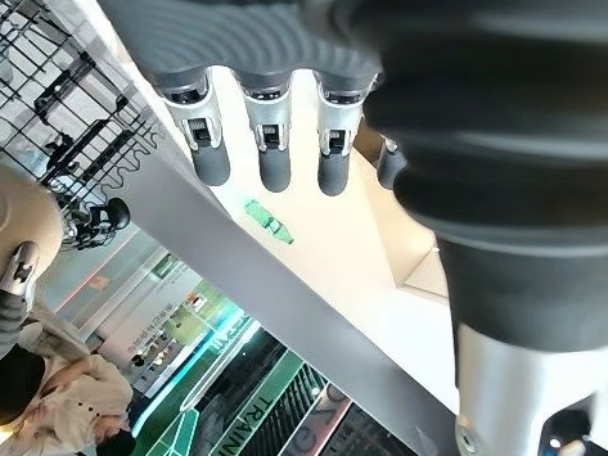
How far are the point at x=599, y=299 and the point at x=171, y=54 from each other? I need it in cm. Roughly is fine.
Answer:
10 cm
Say the depth of the point at x=171, y=54. I need it in cm. Roughly is fine.
Answer:
9 cm
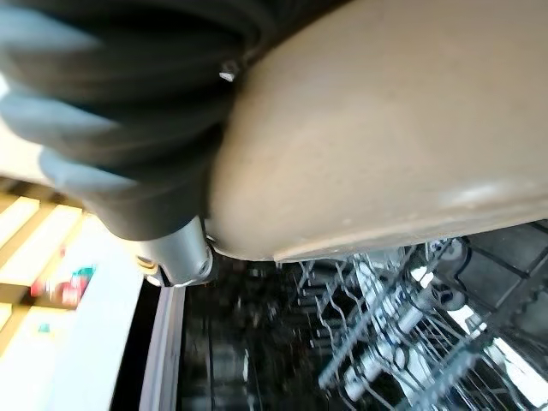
How far are the point at x=215, y=151 and the point at x=147, y=260 from each other? I need it in cm. Roughly is fine.
Answer:
4 cm
Say the depth of the point at x=215, y=151. I need it in cm. Roughly is fine.
Answer:
6 cm
